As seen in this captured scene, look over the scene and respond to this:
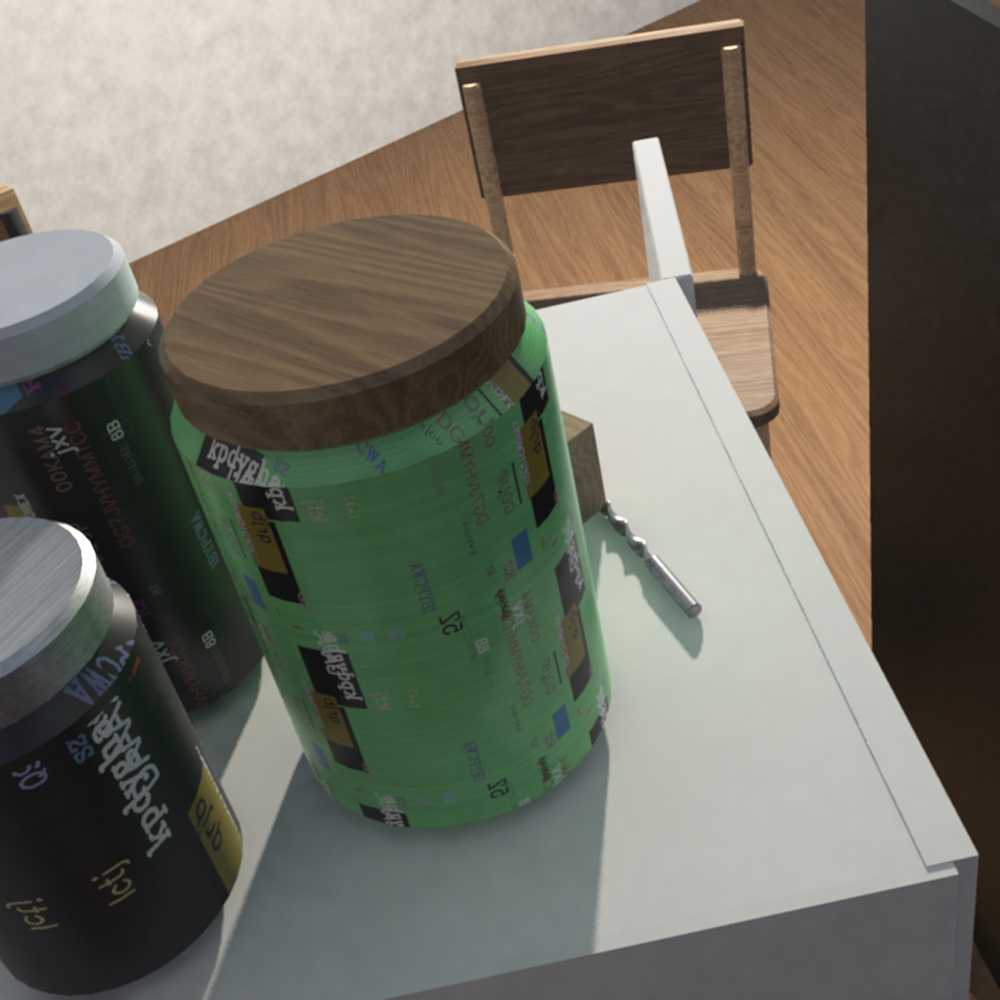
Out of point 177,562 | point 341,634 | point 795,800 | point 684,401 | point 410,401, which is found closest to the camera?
point 410,401

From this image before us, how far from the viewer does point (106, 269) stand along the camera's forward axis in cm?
31.8

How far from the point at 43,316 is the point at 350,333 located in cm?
8.9

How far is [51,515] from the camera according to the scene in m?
0.33

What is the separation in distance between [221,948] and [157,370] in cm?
14.9

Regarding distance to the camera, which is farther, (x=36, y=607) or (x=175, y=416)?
(x=175, y=416)

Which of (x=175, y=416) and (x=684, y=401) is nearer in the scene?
(x=175, y=416)

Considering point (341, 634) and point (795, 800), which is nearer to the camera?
point (341, 634)

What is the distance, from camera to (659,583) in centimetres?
39.0

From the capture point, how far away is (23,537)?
0.936 ft

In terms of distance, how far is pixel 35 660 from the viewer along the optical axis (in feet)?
0.83

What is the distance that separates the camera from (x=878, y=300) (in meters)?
1.31

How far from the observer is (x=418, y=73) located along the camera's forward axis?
13.125 feet

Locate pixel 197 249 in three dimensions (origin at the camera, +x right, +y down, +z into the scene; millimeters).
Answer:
(-880, -729, 3643)

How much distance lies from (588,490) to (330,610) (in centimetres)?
15.5

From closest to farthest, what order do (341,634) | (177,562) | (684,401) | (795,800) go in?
(341,634) < (795,800) < (177,562) < (684,401)

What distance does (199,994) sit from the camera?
304 mm

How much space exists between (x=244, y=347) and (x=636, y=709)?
0.15 m

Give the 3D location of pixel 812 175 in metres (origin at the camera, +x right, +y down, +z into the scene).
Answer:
(0.818, -0.849, 3.277)

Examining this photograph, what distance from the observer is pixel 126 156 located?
11.578 feet

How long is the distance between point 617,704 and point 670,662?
0.02 meters

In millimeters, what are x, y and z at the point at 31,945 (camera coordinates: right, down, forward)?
(-109, 104, 291)

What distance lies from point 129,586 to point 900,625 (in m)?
1.30
